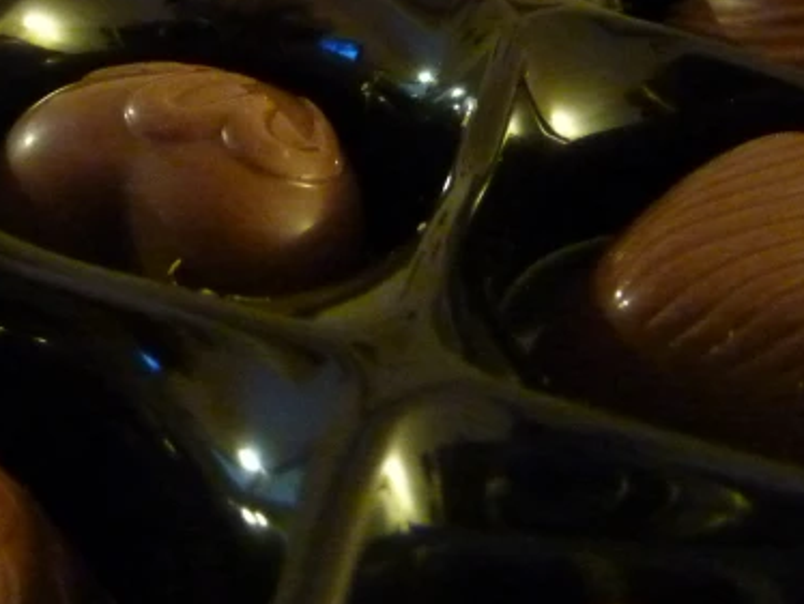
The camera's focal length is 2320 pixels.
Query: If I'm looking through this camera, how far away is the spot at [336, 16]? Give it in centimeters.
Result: 16.4
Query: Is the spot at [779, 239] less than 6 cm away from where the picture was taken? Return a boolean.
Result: False
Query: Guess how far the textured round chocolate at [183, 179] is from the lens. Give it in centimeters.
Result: 14.8
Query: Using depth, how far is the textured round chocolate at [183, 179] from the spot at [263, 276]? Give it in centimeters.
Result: 0.8
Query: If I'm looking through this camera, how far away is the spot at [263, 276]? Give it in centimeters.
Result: 14.8
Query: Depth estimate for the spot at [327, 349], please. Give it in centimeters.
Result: 13.3
